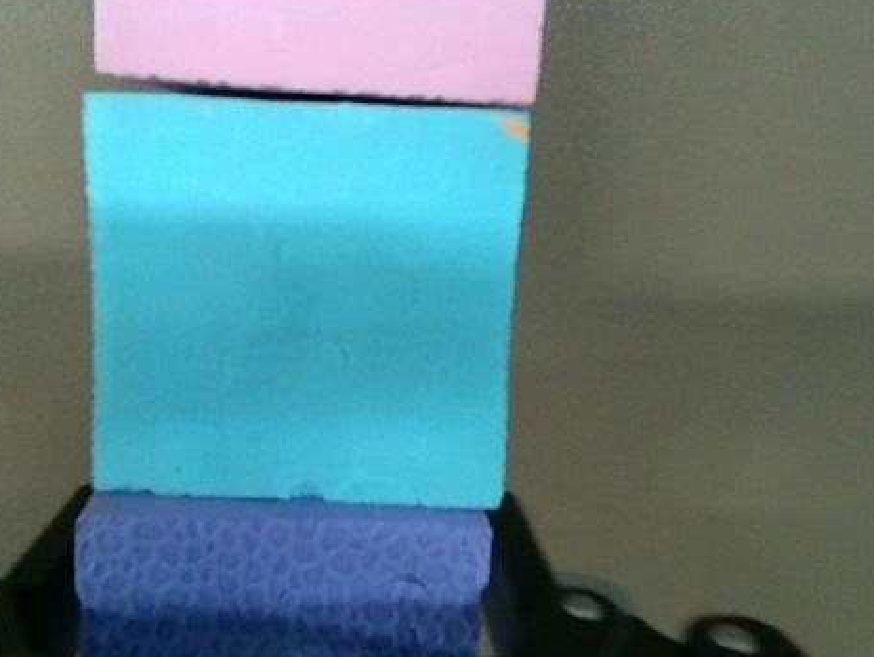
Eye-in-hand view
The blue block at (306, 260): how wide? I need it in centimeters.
5.9 cm
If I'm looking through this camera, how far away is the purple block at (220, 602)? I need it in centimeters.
10.7 cm
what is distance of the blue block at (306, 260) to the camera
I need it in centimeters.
10.4 cm
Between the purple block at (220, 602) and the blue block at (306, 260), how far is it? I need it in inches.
2.0 in
